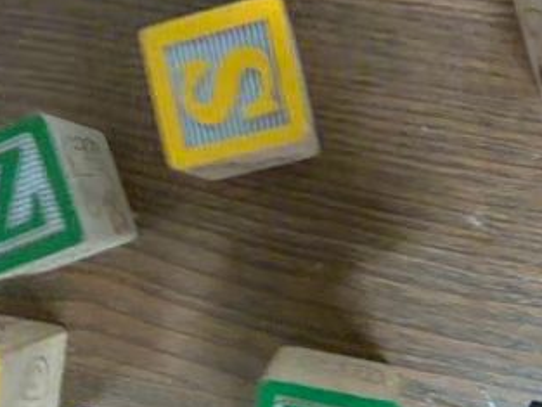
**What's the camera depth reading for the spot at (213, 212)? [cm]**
About 15.6 cm from the camera.

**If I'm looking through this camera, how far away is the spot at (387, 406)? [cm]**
Somewhere near 11.3 cm.

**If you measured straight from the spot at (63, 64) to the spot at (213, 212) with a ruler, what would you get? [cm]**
Estimated: 6.1 cm.

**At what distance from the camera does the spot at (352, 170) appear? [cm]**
15.1 cm from the camera.

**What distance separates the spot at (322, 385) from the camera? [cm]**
I'd say 11.8 cm.

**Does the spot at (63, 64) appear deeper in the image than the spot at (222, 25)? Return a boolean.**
true

